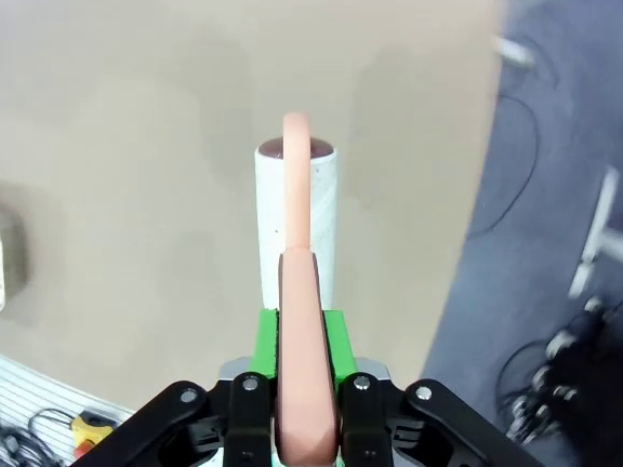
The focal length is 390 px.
Going by depth from the camera, is the surface at column 559, row 347 the nearer one relative to the white roll at column 270, row 221? Yes or no? Answer: no
How far does the tabletop at column 127, row 132 sit from the white roll at column 270, row 221? Reply in plain English. Answer: Looks like 267 millimeters.
So which is further, the surface at column 445, row 155 or the surface at column 542, row 183? Reply in plain English. Answer: the surface at column 542, row 183
Estimate how far from the lens the surface at column 195, row 39 is. Reply in plain English. Answer: I'd say 347 millimeters.
